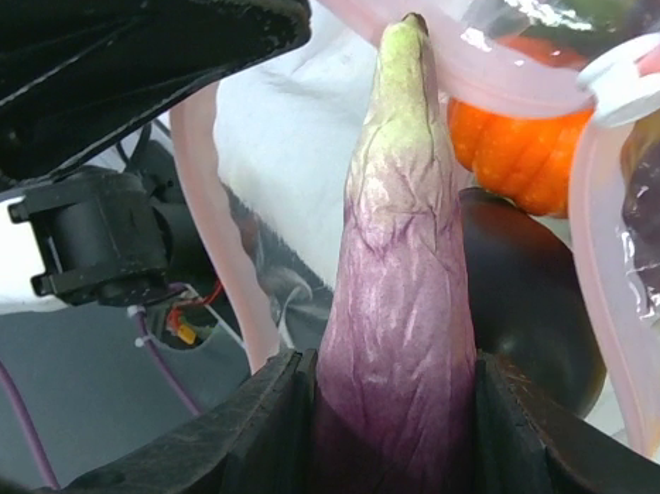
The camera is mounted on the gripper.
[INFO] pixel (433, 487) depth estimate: 4.4 inches
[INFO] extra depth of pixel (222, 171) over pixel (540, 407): 4.1 inches
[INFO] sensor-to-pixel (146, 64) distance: 5.7 inches
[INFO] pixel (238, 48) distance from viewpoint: 5.8 inches
